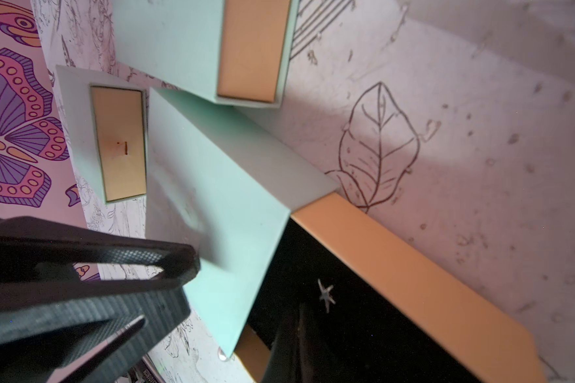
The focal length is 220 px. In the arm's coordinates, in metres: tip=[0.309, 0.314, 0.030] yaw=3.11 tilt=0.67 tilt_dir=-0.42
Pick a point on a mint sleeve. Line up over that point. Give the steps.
Mint sleeve: pixel (227, 203)
Going straight down, the gripper lands at: (323, 290)
Error right in the picture ~ -0.023 m
Error up in the picture ~ 0.047 m
Picture right, in the arm's axes = (cos(yaw), sin(yaw)) = (cos(3.11), sin(3.11)) = (-1.000, 0.032)
Picture up, in the arm's axes = (-sin(yaw), cos(yaw)) = (-0.032, -1.000)
Move = error right * picture right + error up * picture up = -0.023 * (-1.000, 0.032) + 0.047 * (-0.032, -1.000) = (0.021, -0.048) m
Goal = tip + move = (0.309, 0.314) + (0.021, -0.048) = (0.330, 0.266) m
Distance to move = sqrt(0.021**2 + (-0.048)**2) = 0.052 m
Lined up before the move (within 0.02 m)? 0.052 >= 0.02, so no
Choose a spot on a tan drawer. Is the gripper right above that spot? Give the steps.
Tan drawer: pixel (413, 271)
Going straight down, the gripper lands at: (323, 290)
Error right in the picture ~ 0.040 m
Error up in the picture ~ 0.033 m
Picture right, in the arm's axes = (cos(yaw), sin(yaw)) = (cos(3.11), sin(3.11)) = (-1.000, 0.032)
Picture up, in the arm's axes = (-sin(yaw), cos(yaw)) = (-0.032, -1.000)
Move = error right * picture right + error up * picture up = 0.040 * (-1.000, 0.032) + 0.033 * (-0.032, -1.000) = (-0.041, -0.032) m
Goal = tip + move = (0.309, 0.314) + (-0.041, -0.032) = (0.268, 0.282) m
Distance to move = sqrt((-0.041)**2 + (-0.032)**2) = 0.052 m
Lined up (within 0.02 m)? 0.052 >= 0.02, so no
